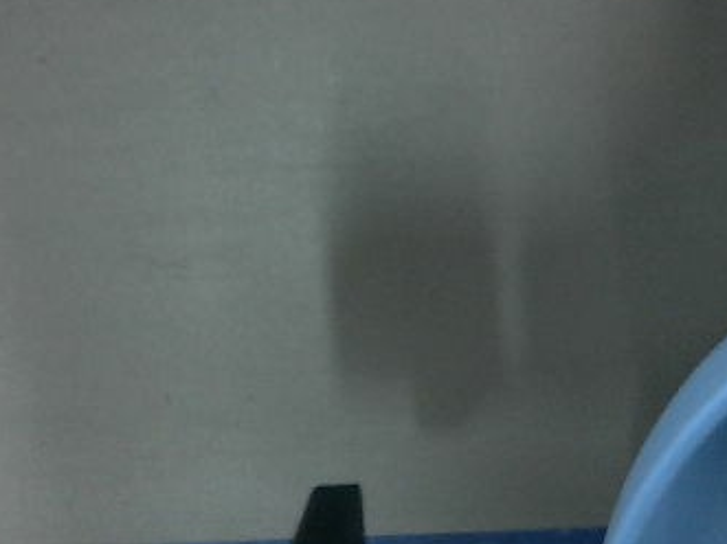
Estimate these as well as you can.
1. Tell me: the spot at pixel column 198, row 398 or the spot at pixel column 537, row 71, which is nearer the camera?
I'd say the spot at pixel column 537, row 71.
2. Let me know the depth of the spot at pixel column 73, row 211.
Close to 0.202 metres.
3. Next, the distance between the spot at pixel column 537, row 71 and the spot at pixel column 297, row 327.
They're about 0.068 metres apart.
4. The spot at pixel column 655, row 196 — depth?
About 0.184 metres.
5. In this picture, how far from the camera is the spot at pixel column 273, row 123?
About 0.192 metres from the camera.
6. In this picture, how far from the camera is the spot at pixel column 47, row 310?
I'd estimate 0.208 metres.
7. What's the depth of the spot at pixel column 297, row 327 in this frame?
Estimated at 0.202 metres.
